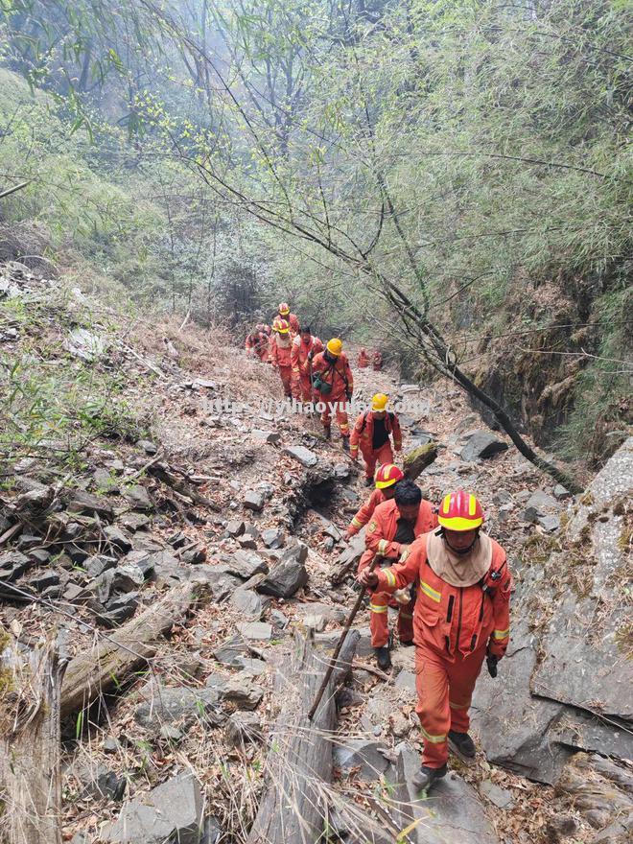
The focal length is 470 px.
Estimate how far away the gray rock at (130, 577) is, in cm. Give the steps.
Edge pixels: (113, 579), (144, 579)
Physical size ≈ 26.5 cm
Size in the image = 144 − 113 = 31 px
Depth = focal length × physical size ÷ size in the image = 470 × 26.5 ÷ 31 = 401.8 cm
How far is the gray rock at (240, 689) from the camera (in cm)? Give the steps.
Edge pixels: (226, 681), (259, 703)
Physical size ≈ 26.6 cm
Size in the image = √((259 − 226)² + (703 − 681)²) = 40 px
Depth = focal length × physical size ÷ size in the image = 470 × 26.6 ÷ 40 = 312.6 cm
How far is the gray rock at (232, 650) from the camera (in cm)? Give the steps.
Edge pixels: (217, 661), (243, 638)
Physical size ≈ 27.0 cm
Size in the image = √((243 − 217)² + (661 − 638)²) = 35 px
Depth = focal length × physical size ÷ size in the image = 470 × 27.0 ÷ 35 = 362.6 cm
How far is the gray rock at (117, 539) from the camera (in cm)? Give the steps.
Edge pixels: (105, 526), (129, 550)
Physical size ≈ 33.0 cm
Size in the image = √((129 − 105)² + (550 − 526)²) = 34 px
Depth = focal length × physical size ÷ size in the image = 470 × 33.0 ÷ 34 = 456.2 cm
